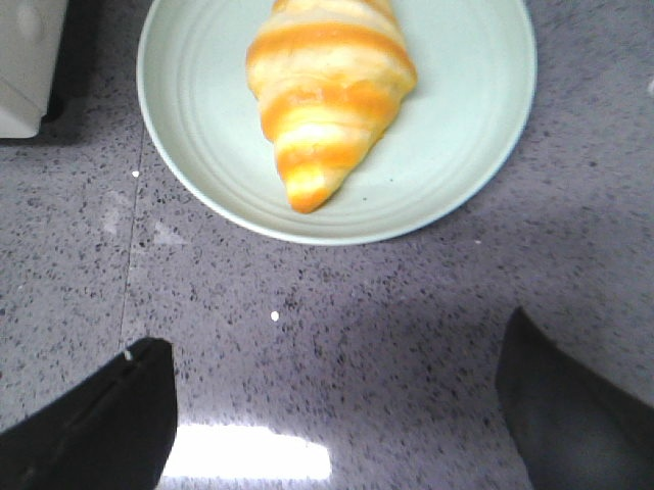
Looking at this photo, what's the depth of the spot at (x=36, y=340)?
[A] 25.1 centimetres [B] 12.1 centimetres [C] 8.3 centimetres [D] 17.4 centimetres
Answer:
A
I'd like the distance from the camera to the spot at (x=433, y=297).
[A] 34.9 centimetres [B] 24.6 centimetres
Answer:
B
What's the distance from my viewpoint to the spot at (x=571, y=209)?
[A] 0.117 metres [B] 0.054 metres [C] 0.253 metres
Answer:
C
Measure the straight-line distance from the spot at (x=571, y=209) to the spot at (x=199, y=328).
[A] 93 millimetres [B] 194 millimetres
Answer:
B
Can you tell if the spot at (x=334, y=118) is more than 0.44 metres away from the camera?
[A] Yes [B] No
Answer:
B
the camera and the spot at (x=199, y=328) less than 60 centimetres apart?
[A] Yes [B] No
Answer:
A
